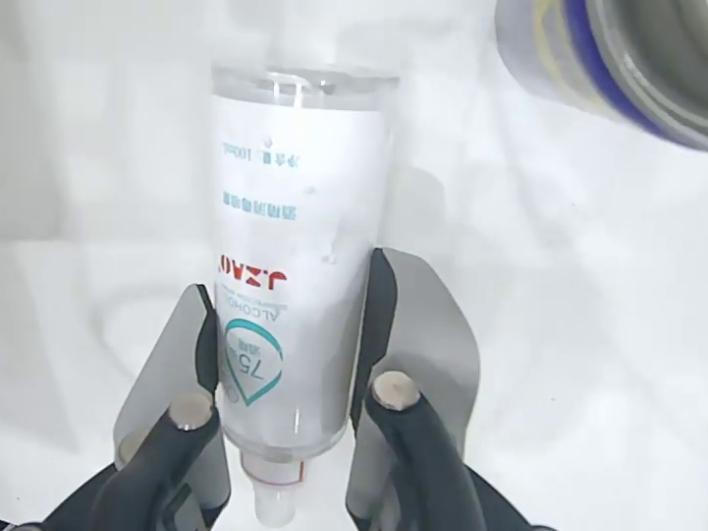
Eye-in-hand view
- Tell me the width of the spray can at [301, 143] in the real world. Report lengths in centimeters. A rough figure will do.
- About 3 cm.
- How far into the scene is the spray can at [301, 143], counting from the camera? Report lengths in centimeters. A rough figure will do.
- About 9 cm.
